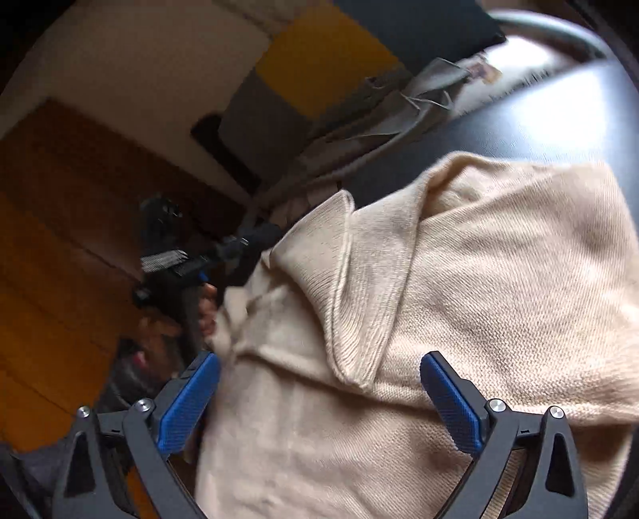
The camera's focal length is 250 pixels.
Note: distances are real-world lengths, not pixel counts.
The point at (143, 160) lies at a distance from the point at (176, 98) of about 18.4 inches.
The camera sees the point at (191, 203) at a depth of 48.5 inches.
The distance separating the point at (191, 203) and the point at (392, 299) is roughly 54.8 inches.
Relative to the camera, the point at (392, 299) sits at a depth of 6.7 inches.
